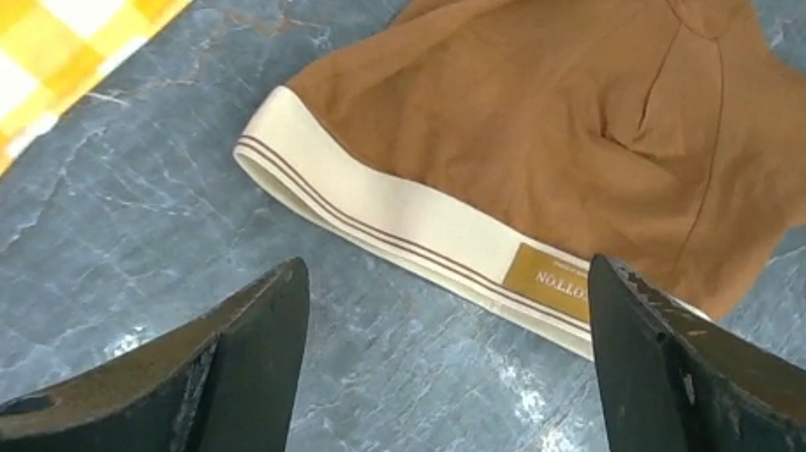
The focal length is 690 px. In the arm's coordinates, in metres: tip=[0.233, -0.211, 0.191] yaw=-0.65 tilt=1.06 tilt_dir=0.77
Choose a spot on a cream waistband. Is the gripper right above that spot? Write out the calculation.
Cream waistband: at (395, 224)
Going straight down, the gripper lands at: (354, 291)
Gap right in the picture: about 0.016 m
Gap up in the picture: about 0.030 m
Picture right, in the arm's axes = (cos(yaw), sin(yaw)) = (cos(-0.65), sin(-0.65)) = (0.796, -0.605)
Picture up, in the arm's axes = (-sin(yaw), cos(yaw)) = (0.605, 0.796)
Move = gap right * picture right + gap up * picture up = 0.016 * (0.796, -0.605) + 0.030 * (0.605, 0.796) = (0.031, 0.014) m
Goal = tip + move = (0.233, -0.211) + (0.031, 0.014) = (0.264, -0.197) m
Distance to move = sqrt(0.031^2 + 0.014^2) = 0.034 m
Lined up (within 0.02 m)? 0.034 >= 0.02, so no
